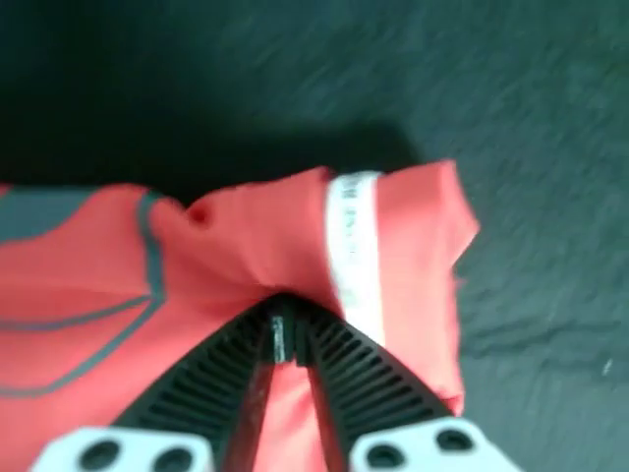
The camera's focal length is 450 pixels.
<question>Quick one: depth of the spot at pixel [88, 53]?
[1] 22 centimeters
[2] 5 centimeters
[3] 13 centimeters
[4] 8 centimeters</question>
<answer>[3]</answer>
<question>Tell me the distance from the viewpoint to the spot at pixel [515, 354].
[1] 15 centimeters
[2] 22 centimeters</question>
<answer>[1]</answer>
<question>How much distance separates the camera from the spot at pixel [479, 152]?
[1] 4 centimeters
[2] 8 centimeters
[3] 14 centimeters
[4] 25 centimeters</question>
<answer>[3]</answer>
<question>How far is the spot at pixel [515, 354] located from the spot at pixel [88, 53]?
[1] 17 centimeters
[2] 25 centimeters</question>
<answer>[1]</answer>
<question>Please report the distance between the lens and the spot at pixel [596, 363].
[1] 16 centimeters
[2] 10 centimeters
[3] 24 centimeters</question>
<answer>[1]</answer>
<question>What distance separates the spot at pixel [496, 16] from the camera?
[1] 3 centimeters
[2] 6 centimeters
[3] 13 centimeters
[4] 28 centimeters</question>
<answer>[3]</answer>
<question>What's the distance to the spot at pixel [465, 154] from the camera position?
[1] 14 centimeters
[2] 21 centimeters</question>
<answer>[1]</answer>
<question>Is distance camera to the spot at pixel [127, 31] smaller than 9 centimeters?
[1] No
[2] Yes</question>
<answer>[1]</answer>
